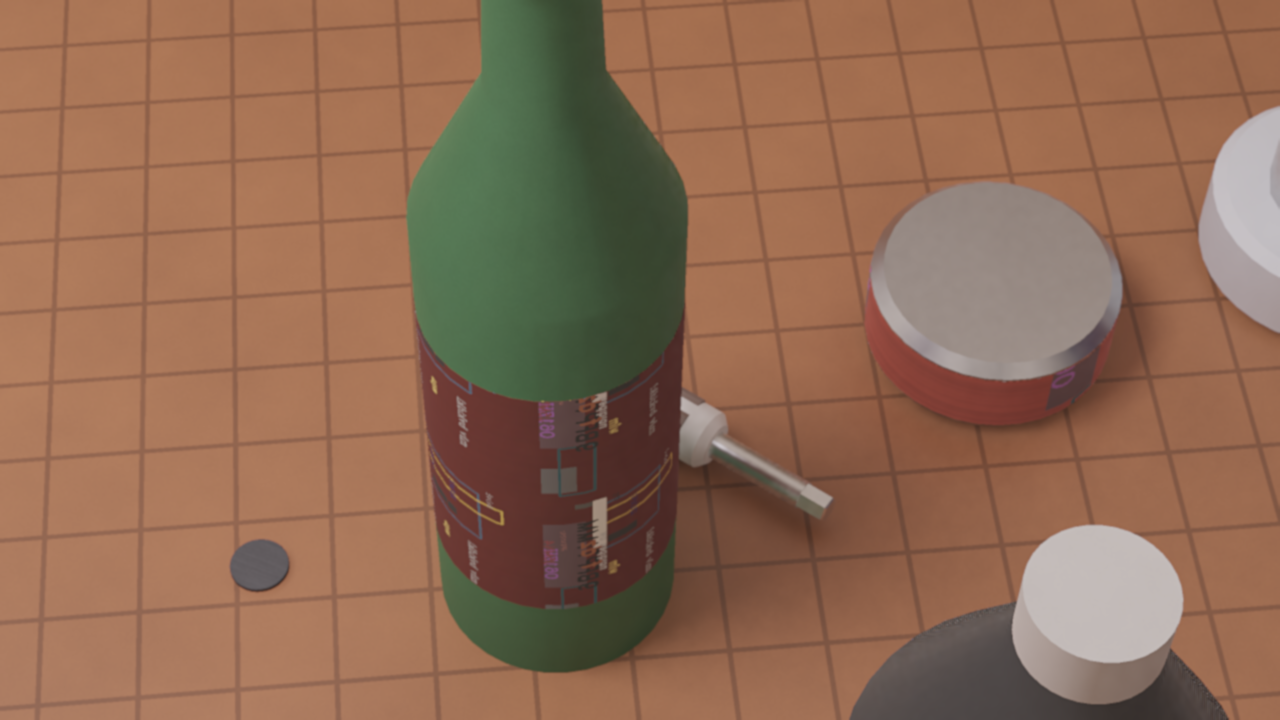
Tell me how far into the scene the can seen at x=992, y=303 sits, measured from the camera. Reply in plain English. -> Seen from the camera, the can seen at x=992, y=303 lies at a depth of 88.4 cm.
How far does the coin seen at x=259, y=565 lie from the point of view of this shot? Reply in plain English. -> Along the camera's viewing axis, the coin seen at x=259, y=565 is 85.9 cm out.
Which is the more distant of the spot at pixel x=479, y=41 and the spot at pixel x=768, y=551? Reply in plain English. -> Given the spot at pixel x=479, y=41 and the spot at pixel x=768, y=551, the farther one from the lens is the spot at pixel x=479, y=41.
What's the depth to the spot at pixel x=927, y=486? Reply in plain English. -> The spot at pixel x=927, y=486 is at a depth of 88.2 cm.
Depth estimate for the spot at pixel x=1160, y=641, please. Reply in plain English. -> The distance between the lens and the spot at pixel x=1160, y=641 is 49.1 cm.
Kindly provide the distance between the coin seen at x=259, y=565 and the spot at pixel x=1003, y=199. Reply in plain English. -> The straight-line distance between the coin seen at x=259, y=565 and the spot at pixel x=1003, y=199 is 28.2 cm.
